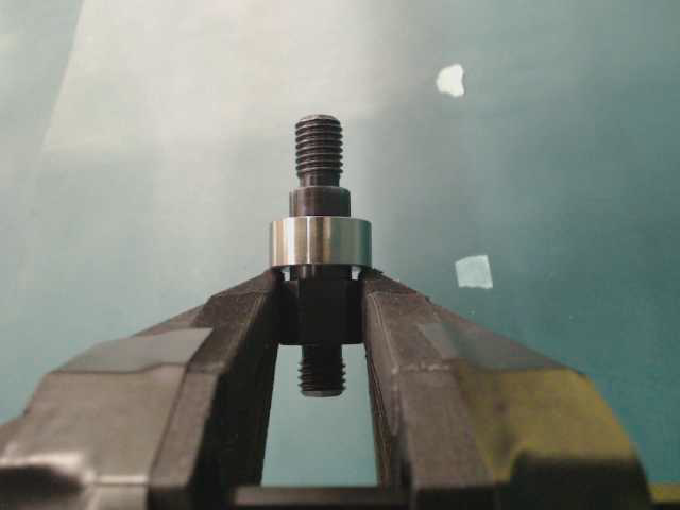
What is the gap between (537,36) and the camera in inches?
10.68

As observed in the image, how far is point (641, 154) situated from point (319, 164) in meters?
0.142

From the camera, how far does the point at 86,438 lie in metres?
0.065

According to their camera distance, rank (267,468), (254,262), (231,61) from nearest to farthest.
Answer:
1. (267,468)
2. (254,262)
3. (231,61)

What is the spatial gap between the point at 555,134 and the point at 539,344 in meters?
0.081

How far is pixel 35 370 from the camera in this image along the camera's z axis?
0.806 ft

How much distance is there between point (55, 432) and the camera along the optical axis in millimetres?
65

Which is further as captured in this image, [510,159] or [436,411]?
[510,159]

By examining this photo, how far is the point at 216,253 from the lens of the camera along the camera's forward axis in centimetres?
25.6

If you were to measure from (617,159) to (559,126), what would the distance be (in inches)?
0.95

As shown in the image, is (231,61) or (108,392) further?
(231,61)

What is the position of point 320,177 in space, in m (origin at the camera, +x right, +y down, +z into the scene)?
(-0.004, -0.020, 0.159)

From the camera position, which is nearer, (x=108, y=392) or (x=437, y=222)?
(x=108, y=392)

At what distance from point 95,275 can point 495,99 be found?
16.6 centimetres

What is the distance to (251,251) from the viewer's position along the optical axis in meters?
0.254

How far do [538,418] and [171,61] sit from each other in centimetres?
26.7

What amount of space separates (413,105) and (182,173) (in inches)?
3.74

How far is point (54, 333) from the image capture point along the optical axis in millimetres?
251

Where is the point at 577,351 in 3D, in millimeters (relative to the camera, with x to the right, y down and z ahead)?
(77, 27, 220)

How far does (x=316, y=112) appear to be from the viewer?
10.84 inches

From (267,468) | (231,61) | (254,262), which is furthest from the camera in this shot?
(231,61)

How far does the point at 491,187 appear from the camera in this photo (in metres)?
0.249

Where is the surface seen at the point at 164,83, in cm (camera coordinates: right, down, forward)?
(-7.3, -7.7, 29.3)
